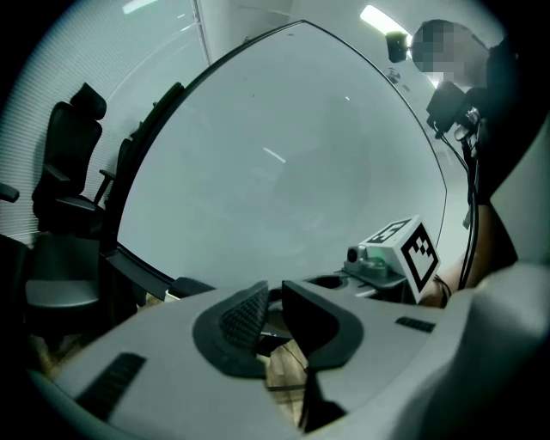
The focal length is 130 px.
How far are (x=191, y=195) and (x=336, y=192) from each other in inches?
9.56

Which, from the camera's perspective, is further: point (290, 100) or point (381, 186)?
point (381, 186)

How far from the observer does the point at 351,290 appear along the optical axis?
3.28 inches

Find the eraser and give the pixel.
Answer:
[190, 286]

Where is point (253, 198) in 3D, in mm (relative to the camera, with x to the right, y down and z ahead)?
(-32, -32, 196)

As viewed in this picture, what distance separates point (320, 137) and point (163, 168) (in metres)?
0.266

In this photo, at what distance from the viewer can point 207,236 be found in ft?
0.622

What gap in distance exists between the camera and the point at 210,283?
199mm

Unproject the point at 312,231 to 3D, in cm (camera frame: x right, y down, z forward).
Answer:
(6.7, 2.0, 22.2)

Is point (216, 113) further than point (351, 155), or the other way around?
point (351, 155)

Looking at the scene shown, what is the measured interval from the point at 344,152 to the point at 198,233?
291 millimetres

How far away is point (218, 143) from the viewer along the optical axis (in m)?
0.172

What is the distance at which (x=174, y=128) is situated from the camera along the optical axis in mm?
153

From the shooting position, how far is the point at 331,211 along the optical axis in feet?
0.731

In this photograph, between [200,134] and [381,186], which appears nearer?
[200,134]

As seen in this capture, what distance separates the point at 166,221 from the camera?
172mm

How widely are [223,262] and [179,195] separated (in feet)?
0.421

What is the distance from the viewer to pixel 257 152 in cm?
18.6
